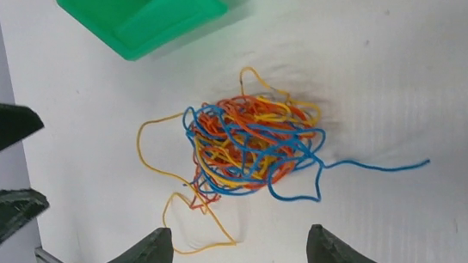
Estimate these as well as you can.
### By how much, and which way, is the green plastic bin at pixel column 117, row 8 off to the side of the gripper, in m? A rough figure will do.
left: 0.10

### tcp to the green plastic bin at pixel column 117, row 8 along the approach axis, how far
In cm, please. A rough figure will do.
21

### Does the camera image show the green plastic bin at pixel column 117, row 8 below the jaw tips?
no

